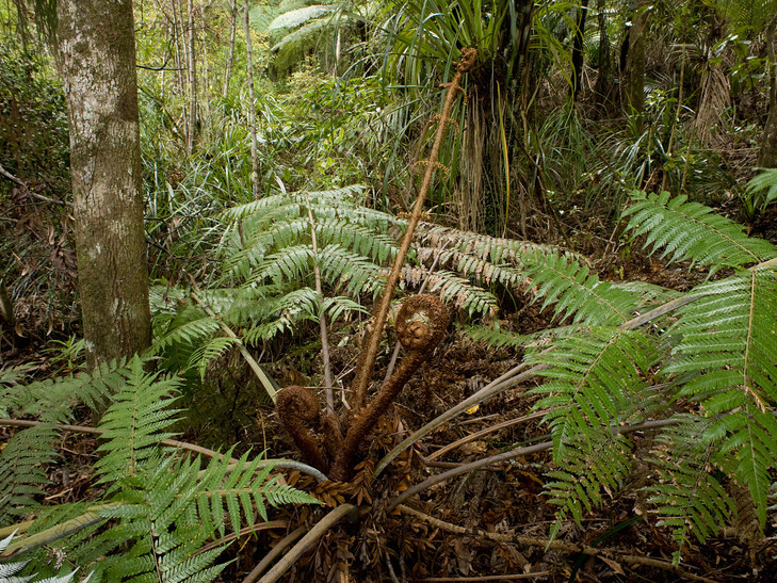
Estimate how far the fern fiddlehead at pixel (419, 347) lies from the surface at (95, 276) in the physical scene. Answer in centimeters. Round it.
They're about 99 centimeters apart.

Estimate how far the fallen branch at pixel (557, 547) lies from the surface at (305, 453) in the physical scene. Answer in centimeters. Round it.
They're about 57 centimeters apart.

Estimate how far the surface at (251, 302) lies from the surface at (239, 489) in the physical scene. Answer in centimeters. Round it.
They're about 79 centimeters apart.

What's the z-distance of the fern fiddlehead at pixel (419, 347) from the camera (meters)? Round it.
1.06 meters.

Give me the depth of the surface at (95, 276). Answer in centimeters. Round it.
145 centimeters.

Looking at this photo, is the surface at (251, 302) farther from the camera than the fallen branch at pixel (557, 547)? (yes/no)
Yes

